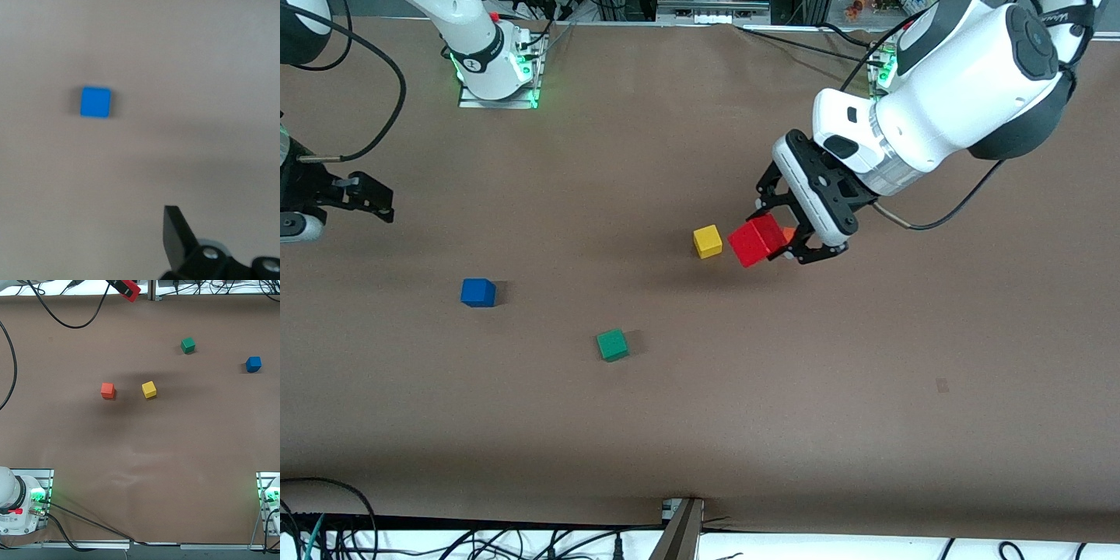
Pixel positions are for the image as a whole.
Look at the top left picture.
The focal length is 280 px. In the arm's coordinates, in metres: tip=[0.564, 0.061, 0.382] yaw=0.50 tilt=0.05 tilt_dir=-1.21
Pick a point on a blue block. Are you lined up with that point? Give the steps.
Blue block: pixel (95, 101)
Going straight down, the gripper lands at: (95, 110)
Offset right in the picture ≈ 0.000 m
Offset up in the picture ≈ 0.017 m
Picture right, in the arm's axes = (cos(yaw), sin(yaw)) = (cos(0.50), sin(0.50)) = (0.878, 0.479)
Picture up, in the arm's axes = (-sin(yaw), cos(yaw)) = (-0.479, 0.878)
Move = offset right * picture right + offset up * picture up = 0.000 * (0.878, 0.479) + 0.017 * (-0.479, 0.878) = (-0.008, 0.015) m
Goal = tip + move = (0.564, 0.061) + (-0.008, 0.015) = (0.556, 0.076) m
Length of the move = sqrt((-0.008)^2 + 0.015^2) = 0.017 m
Lined up (within 0.02 m)? 0.017 < 0.02, so yes
